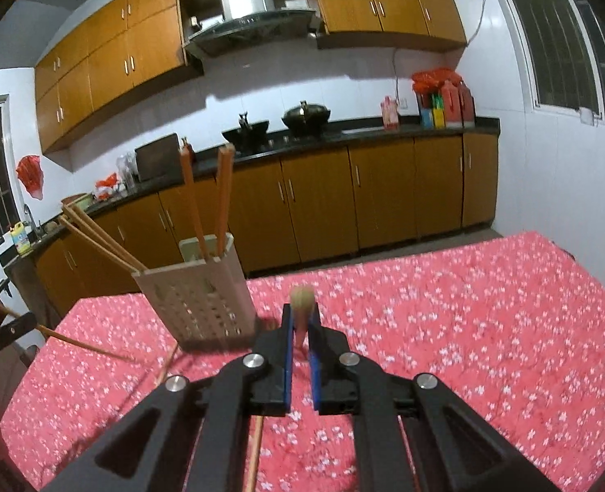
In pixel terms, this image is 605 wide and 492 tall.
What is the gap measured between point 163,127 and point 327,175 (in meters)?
1.397

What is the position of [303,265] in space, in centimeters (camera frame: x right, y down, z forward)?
(0.9, 12.5, 164.6)

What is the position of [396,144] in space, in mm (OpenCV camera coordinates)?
(547, -588, 1307)

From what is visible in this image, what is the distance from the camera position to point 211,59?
1449mm

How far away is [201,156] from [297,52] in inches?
43.22

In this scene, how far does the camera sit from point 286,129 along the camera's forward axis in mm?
1742

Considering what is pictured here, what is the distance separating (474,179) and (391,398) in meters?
1.859

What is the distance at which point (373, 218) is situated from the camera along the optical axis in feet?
4.940

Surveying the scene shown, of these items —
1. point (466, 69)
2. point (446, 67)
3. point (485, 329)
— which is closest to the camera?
point (485, 329)

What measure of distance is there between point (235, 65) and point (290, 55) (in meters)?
0.416

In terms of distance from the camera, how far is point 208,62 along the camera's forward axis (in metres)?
1.454

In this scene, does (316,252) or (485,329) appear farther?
(316,252)

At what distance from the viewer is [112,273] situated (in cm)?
153.4

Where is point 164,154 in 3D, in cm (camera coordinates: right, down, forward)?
(-108.5, -72.5, 169.0)

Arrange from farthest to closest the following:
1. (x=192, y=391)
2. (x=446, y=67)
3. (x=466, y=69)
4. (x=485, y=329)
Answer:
(x=446, y=67) → (x=466, y=69) → (x=485, y=329) → (x=192, y=391)

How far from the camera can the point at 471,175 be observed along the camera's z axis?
139.9 cm

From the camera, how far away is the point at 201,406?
0.200 ft

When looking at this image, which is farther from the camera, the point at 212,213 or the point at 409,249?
the point at 409,249

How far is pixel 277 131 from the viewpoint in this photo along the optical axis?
5.729 ft

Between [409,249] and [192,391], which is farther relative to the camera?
[409,249]

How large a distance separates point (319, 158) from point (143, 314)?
46.14 inches

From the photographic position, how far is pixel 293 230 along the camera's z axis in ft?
4.943

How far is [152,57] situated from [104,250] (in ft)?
5.576
